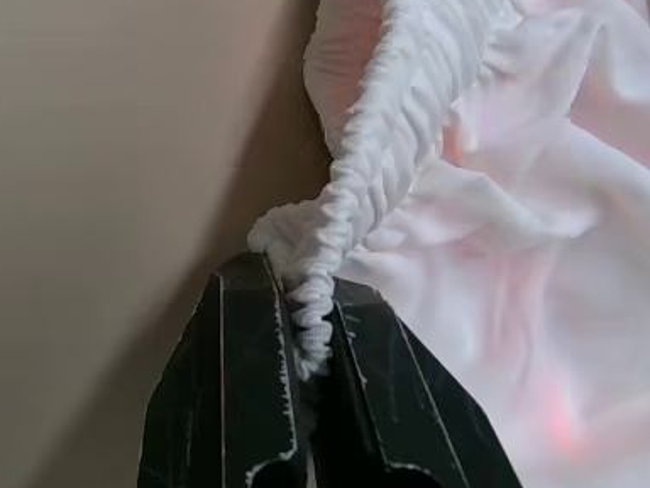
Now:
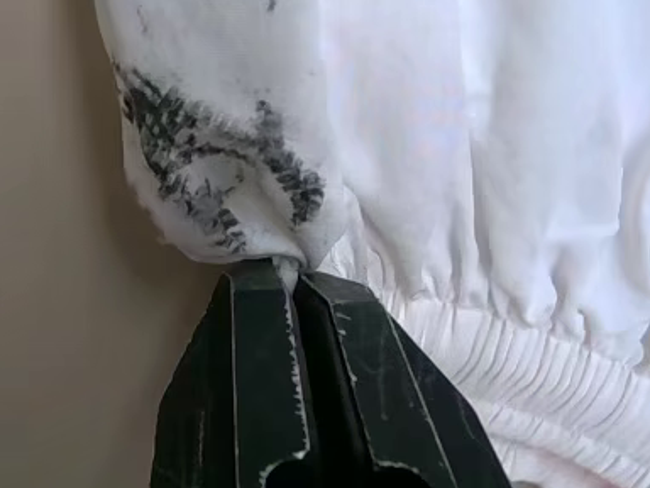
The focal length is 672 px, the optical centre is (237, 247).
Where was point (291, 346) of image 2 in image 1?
on the gripper
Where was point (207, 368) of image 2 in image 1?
on the gripper
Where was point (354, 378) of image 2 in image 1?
on the gripper
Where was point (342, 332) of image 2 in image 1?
on the gripper
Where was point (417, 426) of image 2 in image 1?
on the gripper
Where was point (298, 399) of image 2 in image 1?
on the gripper
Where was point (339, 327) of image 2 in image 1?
on the gripper
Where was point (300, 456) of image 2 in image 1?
on the gripper
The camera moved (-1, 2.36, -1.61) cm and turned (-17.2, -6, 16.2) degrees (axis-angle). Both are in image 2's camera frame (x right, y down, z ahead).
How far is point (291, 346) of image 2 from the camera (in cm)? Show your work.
In image 1: it moves with the camera, so can't triangulate
Depth by eye ≈ 6.9 cm
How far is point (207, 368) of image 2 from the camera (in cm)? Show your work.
In image 1: it moves with the camera, so can't triangulate
Depth by eye ≈ 6.8 cm
